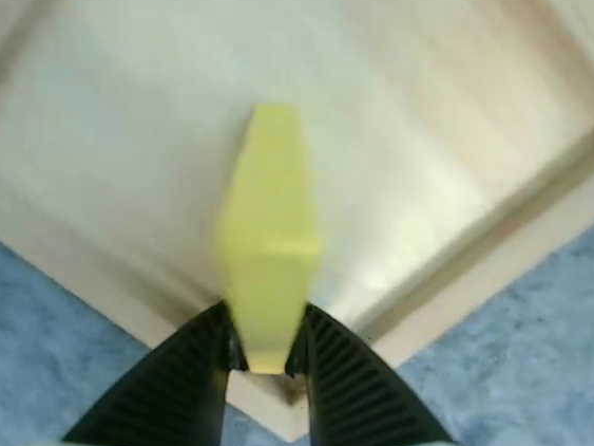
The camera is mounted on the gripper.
The camera is separated from the tray at pixel x=104, y=125 by 0.097 metres.
The distance between the camera and pixel x=586, y=256 comes out to 0.111 metres.
Pixel x=386, y=198 and the tray at pixel x=104, y=125 are 0.061 metres apart.
Pixel x=206, y=309 and pixel x=498, y=116 sit about 0.077 metres from each other.
The 3D distance between pixel x=586, y=256 and pixel x=6, y=113 comes to 0.130 metres.
The distance from the camera to pixel x=498, y=116 is 0.097 metres.
Going straight from pixel x=33, y=186 to pixel x=407, y=165 covers 0.080 metres.
Relative to the camera, pixel x=6, y=113 sits at a depth of 0.096 metres.
